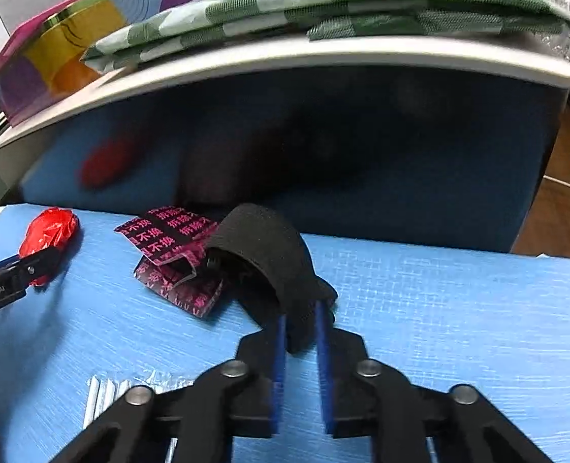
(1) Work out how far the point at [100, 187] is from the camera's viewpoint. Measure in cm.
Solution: 21.5 centimeters
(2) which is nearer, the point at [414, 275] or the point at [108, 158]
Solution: the point at [414, 275]
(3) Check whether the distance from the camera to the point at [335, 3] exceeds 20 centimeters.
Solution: nope
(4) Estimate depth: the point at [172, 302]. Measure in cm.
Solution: 15.7 centimeters
